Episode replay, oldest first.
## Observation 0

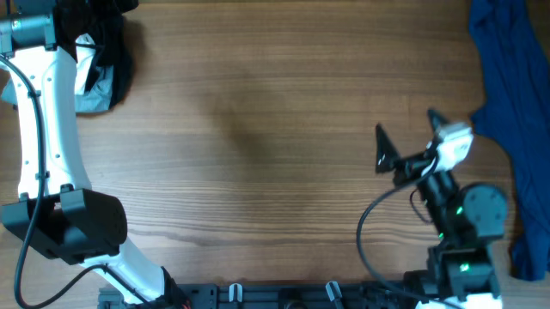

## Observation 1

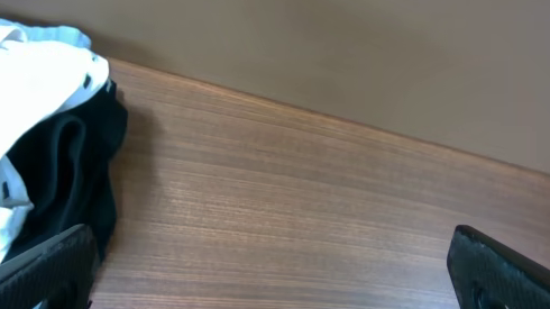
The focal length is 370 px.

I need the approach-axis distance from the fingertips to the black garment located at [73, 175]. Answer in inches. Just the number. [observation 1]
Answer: 6
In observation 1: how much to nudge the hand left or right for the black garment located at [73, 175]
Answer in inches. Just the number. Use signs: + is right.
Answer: -6
